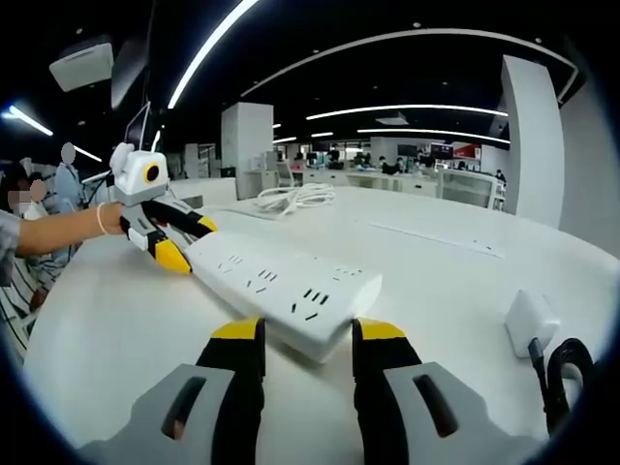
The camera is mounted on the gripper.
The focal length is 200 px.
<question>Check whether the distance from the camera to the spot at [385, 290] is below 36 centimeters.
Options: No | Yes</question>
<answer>Yes</answer>
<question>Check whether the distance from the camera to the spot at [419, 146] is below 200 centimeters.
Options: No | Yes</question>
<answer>No</answer>
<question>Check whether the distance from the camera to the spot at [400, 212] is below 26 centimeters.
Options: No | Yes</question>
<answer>No</answer>
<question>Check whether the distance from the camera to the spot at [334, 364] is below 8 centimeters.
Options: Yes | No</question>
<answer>No</answer>
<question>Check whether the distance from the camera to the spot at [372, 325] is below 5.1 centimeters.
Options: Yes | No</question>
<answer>No</answer>
